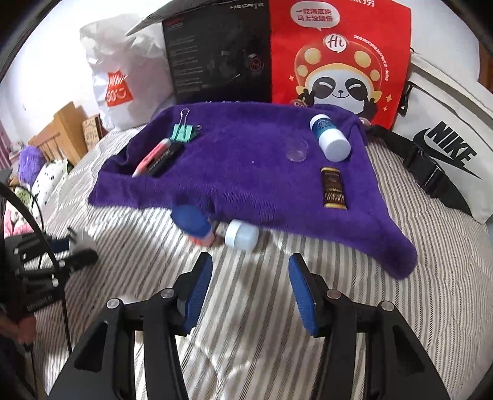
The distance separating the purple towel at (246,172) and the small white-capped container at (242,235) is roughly 94 millimeters.
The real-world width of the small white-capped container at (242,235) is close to 26 millimeters.
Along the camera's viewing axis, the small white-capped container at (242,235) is 146 millimeters out.
